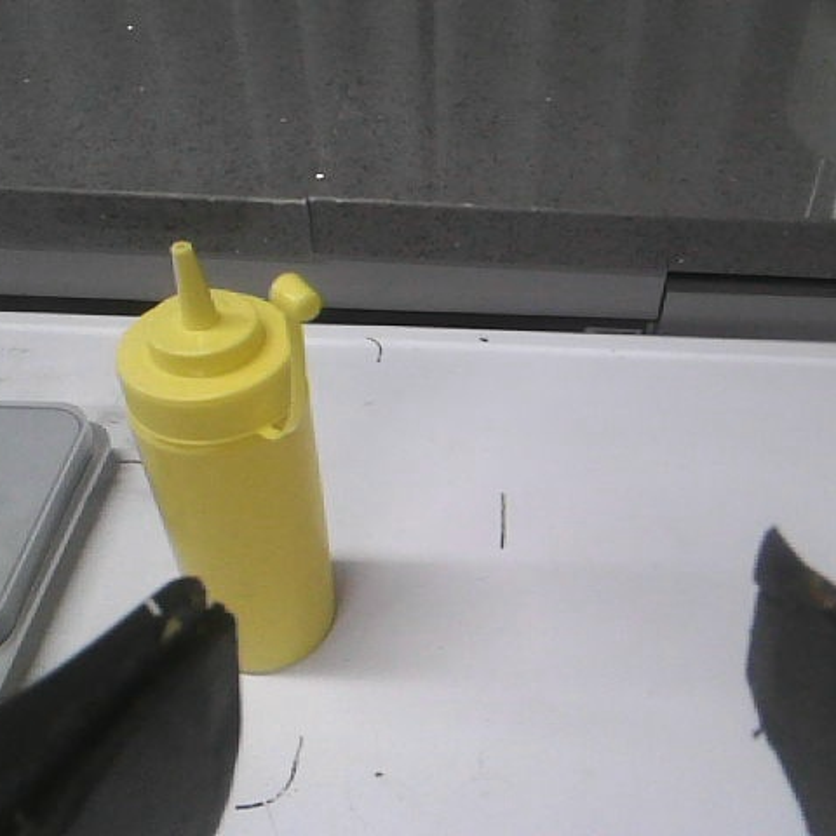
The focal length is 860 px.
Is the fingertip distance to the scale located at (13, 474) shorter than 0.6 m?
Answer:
yes
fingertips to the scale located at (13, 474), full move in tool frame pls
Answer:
left 0.224 m; down 0.109 m; forward 0.275 m
